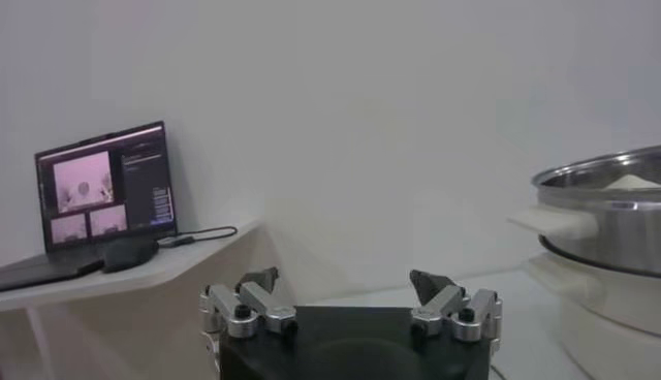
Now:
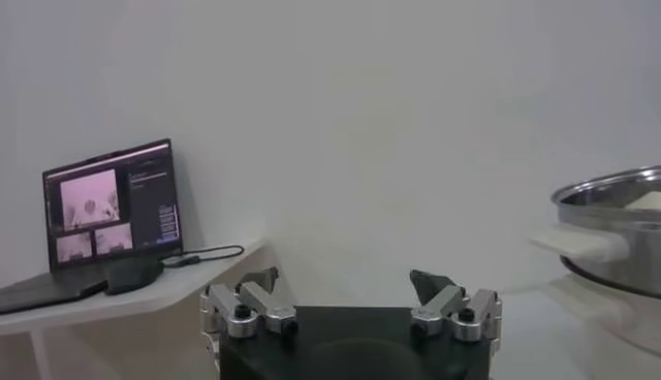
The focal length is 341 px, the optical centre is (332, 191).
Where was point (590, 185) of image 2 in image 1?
[569, 169]
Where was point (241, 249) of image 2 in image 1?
[234, 230]
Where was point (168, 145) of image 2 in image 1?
[162, 127]
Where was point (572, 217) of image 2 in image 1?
[550, 198]
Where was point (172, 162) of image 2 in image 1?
[166, 145]
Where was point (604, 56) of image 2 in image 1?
[592, 43]
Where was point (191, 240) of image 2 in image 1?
[185, 221]
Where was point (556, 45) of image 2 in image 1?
[545, 32]
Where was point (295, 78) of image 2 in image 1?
[288, 62]
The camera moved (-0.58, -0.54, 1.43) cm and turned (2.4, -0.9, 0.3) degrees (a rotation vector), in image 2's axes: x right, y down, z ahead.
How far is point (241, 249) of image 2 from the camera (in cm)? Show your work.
Match in image 1: (234, 230)
Lens distortion: small
Without the rotation = (234, 230) rotated by (-2.4, 0.9, -0.3) degrees = (239, 245)
Disparity in y = 245 − 249 = -4 px, too small to triangulate
Depth ≈ 61.5 cm
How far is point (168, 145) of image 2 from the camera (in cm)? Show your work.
Match in image 1: (162, 127)
Lens distortion: small
Without the rotation = (162, 127) rotated by (-2.4, 0.9, -0.3) degrees = (169, 143)
Disparity in y = 143 − 145 = -2 px, too small to triangulate
Depth ≈ 76.3 cm
